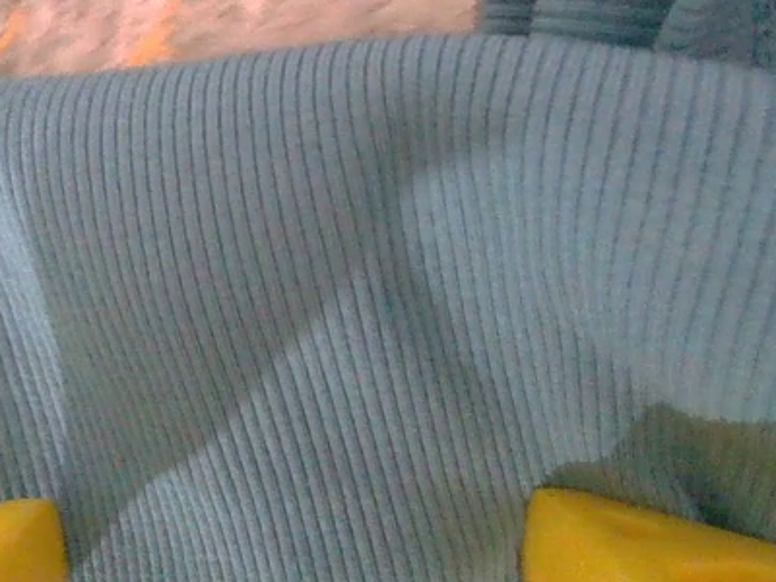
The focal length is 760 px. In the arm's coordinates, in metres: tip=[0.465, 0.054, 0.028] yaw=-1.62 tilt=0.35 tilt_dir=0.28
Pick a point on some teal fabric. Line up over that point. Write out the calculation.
Teal fabric: at (282, 311)
Where the gripper would land: (296, 530)
Gap right in the image ≈ 0.000 m
Gap up in the image ≈ 0.029 m
Image right, in the arm's axes = (cos(yaw), sin(yaw)) = (cos(-1.62), sin(-1.62)) = (-0.049, -0.999)
Image up, in the arm's axes = (-sin(yaw), cos(yaw)) = (0.999, -0.049)
Move = gap right * image right + gap up * image up = 0.000 * (-0.049, -0.999) + 0.029 * (0.999, -0.049) = (0.029, -0.001) m
Target = tip + move = (0.465, 0.054) + (0.029, -0.001) = (0.494, 0.053) m
Length of the move = sqrt(0.029^2 + (-0.001)^2) = 0.029 m
Lined up before moving (within 0.02 m)? 0.029 >= 0.02, so no
